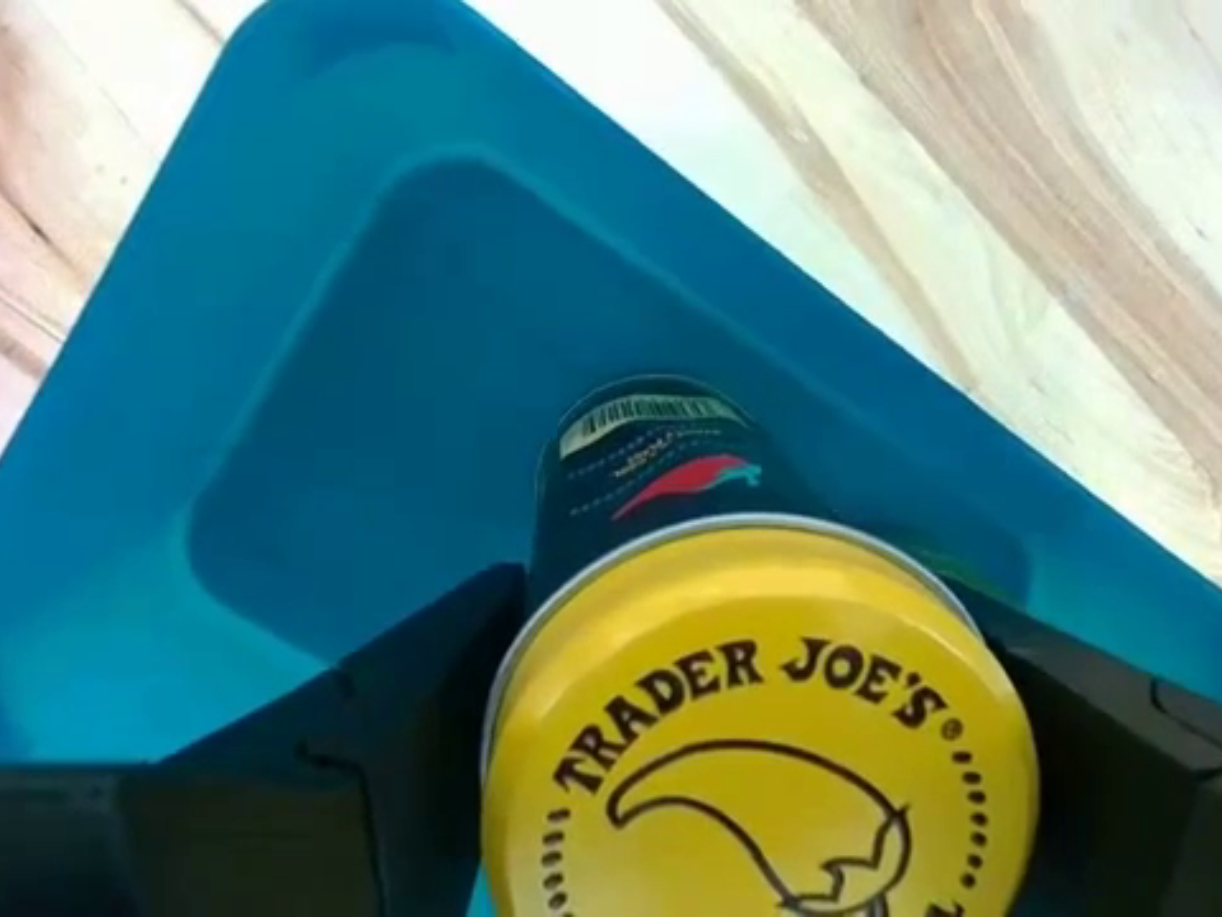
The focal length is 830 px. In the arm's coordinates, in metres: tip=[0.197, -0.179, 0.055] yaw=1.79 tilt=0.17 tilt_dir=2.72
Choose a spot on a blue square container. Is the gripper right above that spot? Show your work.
Blue square container: at (309, 485)
Going straight down, the gripper lands at: (721, 605)
Error right in the picture ~ -0.072 m
Error up in the picture ~ 0.001 m
Picture right, in the arm's axes = (cos(yaw), sin(yaw)) = (cos(1.79), sin(1.79)) = (-0.217, 0.976)
Picture up, in the arm's axes = (-sin(yaw), cos(yaw)) = (-0.976, -0.217)
Move = error right * picture right + error up * picture up = -0.072 * (-0.217, 0.976) + 0.001 * (-0.976, -0.217) = (0.015, -0.070) m
Goal = tip + move = (0.197, -0.179) + (0.015, -0.070) = (0.212, -0.249) m
Distance to move = sqrt(0.015**2 + (-0.070)**2) = 0.072 m
Lined up (within 0.02 m)? 0.072 >= 0.02, so no
